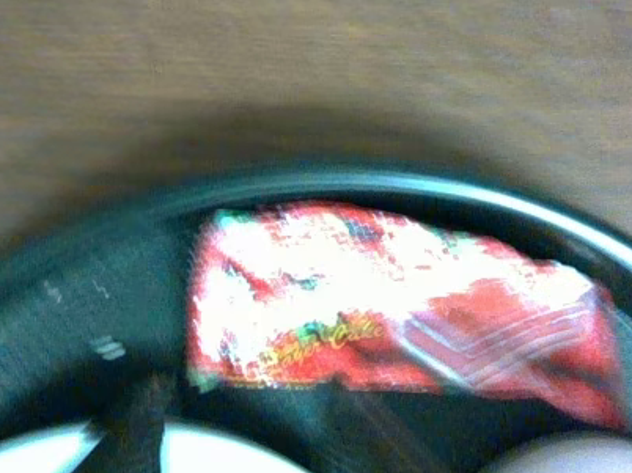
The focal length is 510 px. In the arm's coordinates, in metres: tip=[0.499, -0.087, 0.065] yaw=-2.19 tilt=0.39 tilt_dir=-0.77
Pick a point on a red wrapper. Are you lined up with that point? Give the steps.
Red wrapper: at (365, 297)
Going straight down, the gripper lands at: (233, 316)
Gap right in the image ≈ 0.040 m
Gap up in the image ≈ 0.005 m
Image right, in the arm's axes = (cos(yaw), sin(yaw)) = (cos(-2.19), sin(-2.19)) = (-0.580, -0.814)
Image up, in the arm's axes = (-sin(yaw), cos(yaw)) = (0.814, -0.580)
Move = gap right · image right + gap up · image up = 0.040 · (-0.580, -0.814) + 0.005 · (0.814, -0.580) = (-0.019, -0.035) m
Target = tip + move = (0.499, -0.087) + (-0.019, -0.035) = (0.480, -0.122) m
Distance to move = √((-0.019)² + (-0.035)²) = 0.040 m
Lined up (within 0.02 m)? 0.040 ≥ 0.02, so no
